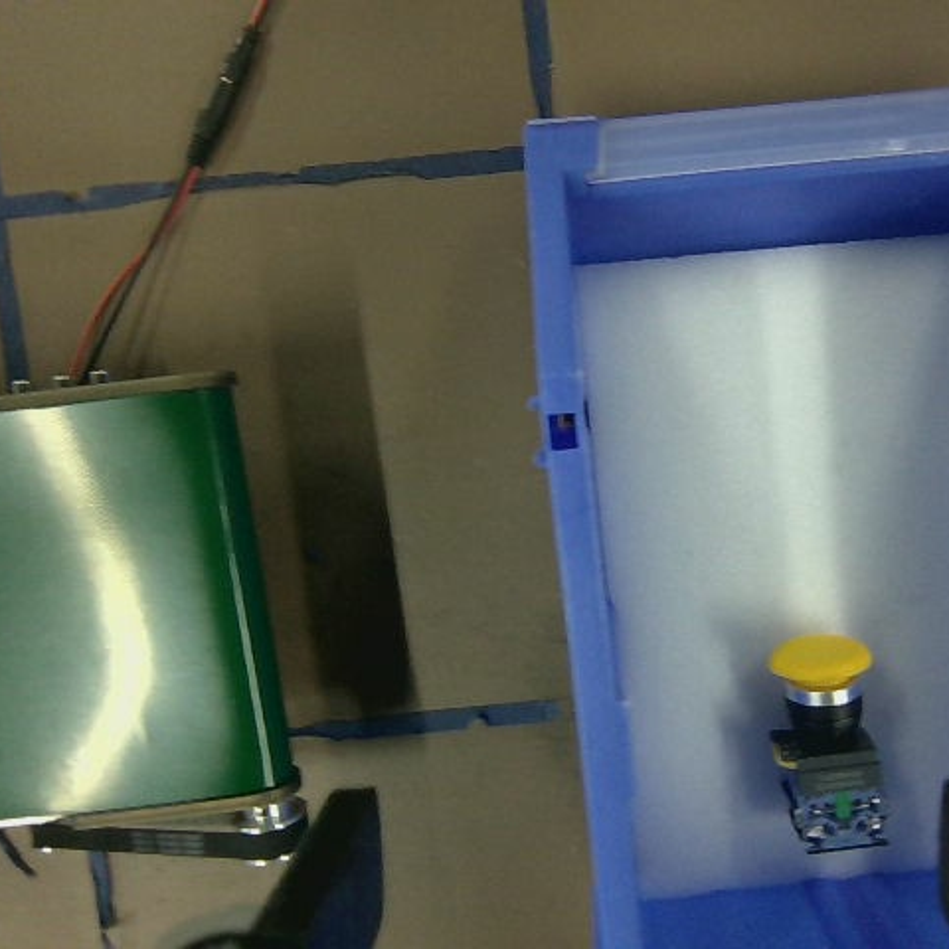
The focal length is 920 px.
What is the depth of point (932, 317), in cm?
36.7
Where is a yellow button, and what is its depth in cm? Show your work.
Position in the image: (817, 663)
Edges: (770, 663), (870, 663)
Size in the image = 870 - 770 = 100 px
Physical size ~ 3.8 cm
Distance from the camera = focal length * physical size / size in the image = 920 * 3.8 / 100 = 35.0 cm
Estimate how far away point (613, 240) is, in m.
0.350
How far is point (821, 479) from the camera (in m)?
0.372
